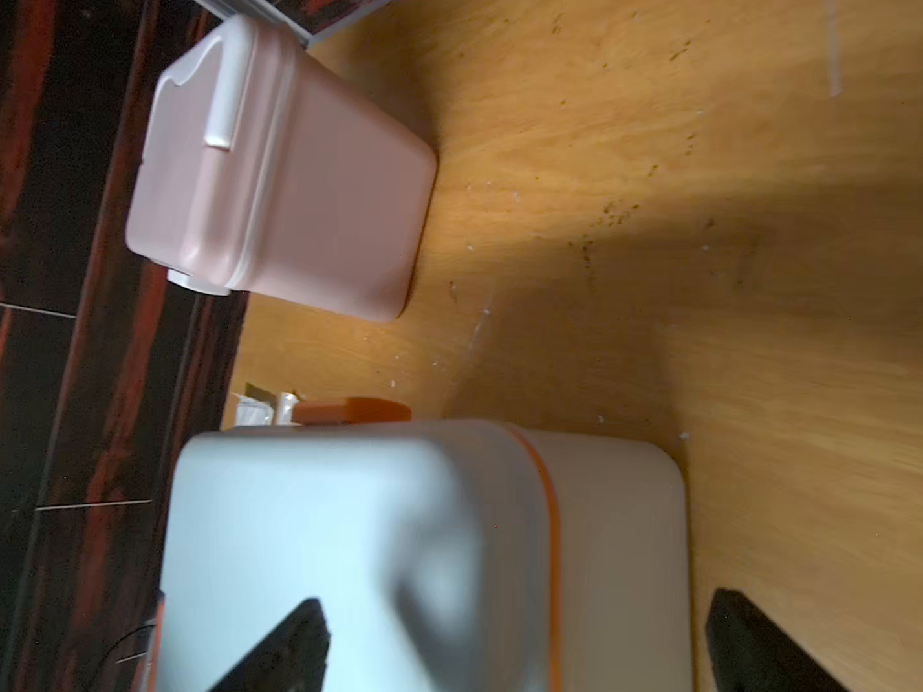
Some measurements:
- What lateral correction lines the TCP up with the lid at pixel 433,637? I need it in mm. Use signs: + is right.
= -21
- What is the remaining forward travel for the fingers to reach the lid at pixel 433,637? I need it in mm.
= 9
